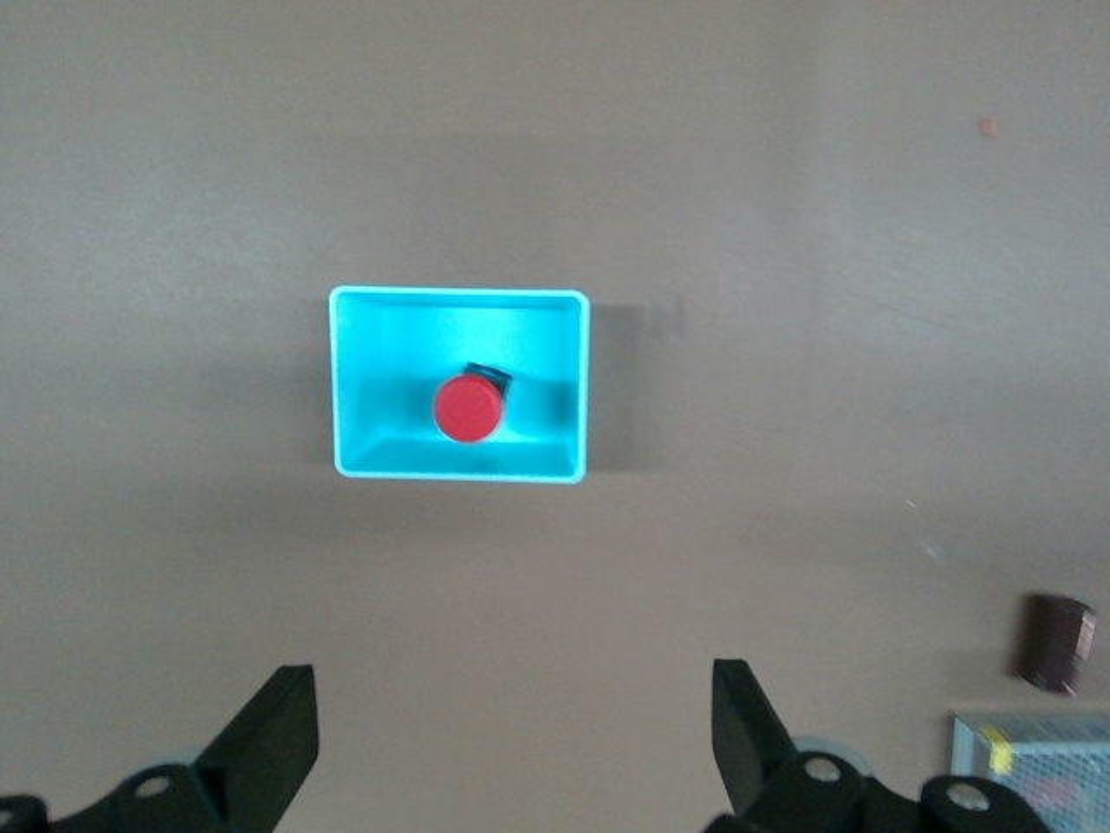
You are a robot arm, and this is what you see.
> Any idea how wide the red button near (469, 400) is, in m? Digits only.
0.037
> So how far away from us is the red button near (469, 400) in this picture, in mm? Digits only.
370
